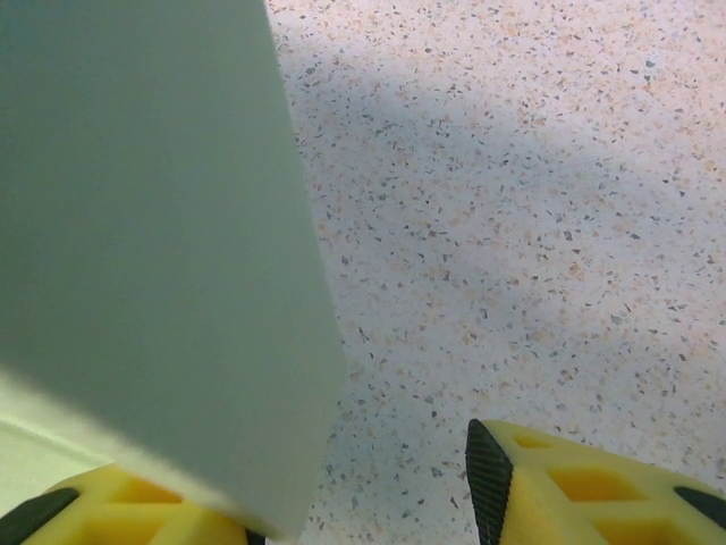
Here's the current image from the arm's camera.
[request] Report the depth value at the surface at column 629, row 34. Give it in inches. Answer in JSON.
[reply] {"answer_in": 8.9}
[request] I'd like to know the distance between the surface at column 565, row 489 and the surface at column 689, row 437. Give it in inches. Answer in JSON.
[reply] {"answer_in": 5.2}
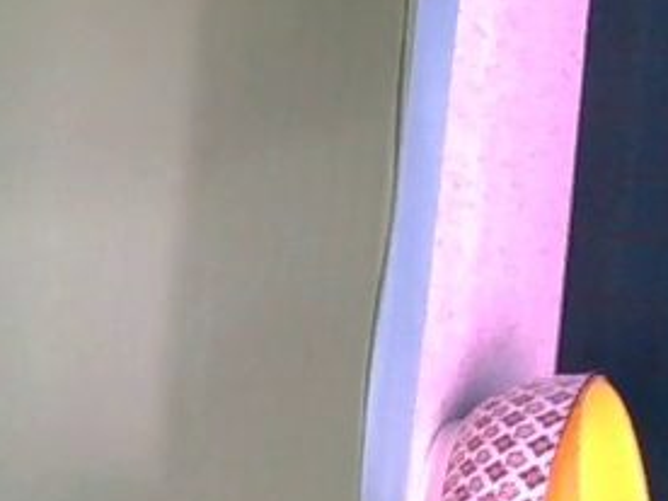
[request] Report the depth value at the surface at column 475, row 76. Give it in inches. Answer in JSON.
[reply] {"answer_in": 16.2}
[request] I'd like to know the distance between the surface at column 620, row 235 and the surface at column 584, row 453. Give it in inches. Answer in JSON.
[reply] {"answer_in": 7.7}
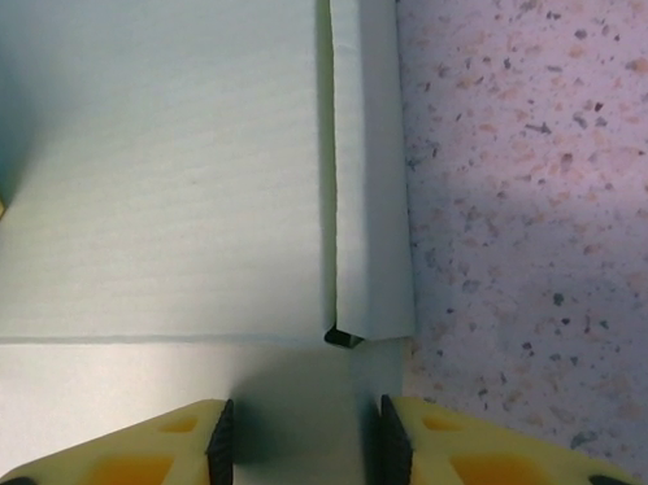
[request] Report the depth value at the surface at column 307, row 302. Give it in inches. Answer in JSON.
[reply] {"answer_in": 3.5}
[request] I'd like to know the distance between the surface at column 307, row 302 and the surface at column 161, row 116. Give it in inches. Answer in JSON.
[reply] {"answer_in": 2.2}
